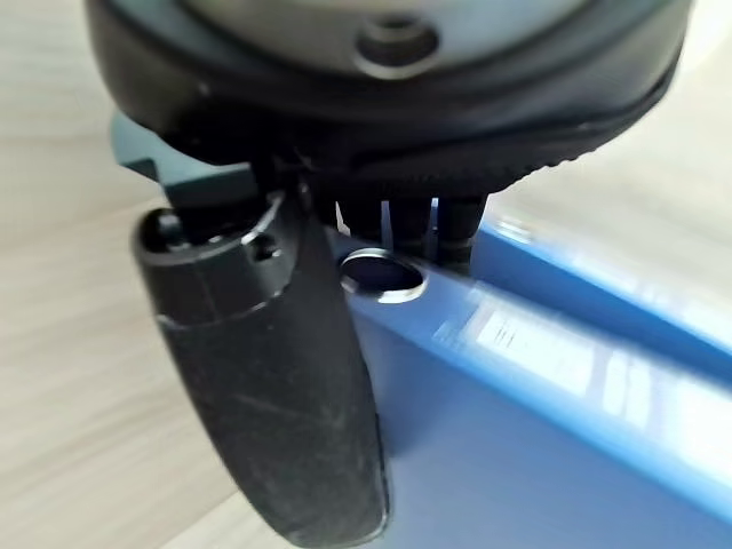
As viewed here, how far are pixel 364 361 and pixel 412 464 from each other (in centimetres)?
4.1

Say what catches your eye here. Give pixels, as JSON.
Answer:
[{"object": "blue folder", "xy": [515, 446]}]

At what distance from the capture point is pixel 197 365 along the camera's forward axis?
61 mm

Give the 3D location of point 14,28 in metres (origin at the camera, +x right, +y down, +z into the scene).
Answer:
(-0.119, -0.087, 0.112)

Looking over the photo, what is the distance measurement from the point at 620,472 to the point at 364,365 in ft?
0.173

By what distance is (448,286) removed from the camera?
88 millimetres

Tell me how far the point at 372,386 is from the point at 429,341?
0.067 ft

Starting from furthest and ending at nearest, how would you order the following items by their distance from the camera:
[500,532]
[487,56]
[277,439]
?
[500,532], [277,439], [487,56]

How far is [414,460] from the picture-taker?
0.096 metres

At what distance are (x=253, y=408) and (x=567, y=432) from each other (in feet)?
0.197

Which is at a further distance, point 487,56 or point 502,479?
point 502,479

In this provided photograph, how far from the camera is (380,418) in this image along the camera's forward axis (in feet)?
0.293

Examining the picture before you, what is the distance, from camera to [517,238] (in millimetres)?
123

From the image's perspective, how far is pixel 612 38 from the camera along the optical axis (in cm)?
4.4

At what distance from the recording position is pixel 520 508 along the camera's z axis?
0.287ft

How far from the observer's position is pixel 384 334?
8.0cm

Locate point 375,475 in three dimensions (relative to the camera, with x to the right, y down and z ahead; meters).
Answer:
(0.003, 0.047, 0.085)

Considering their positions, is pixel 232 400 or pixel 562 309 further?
pixel 562 309
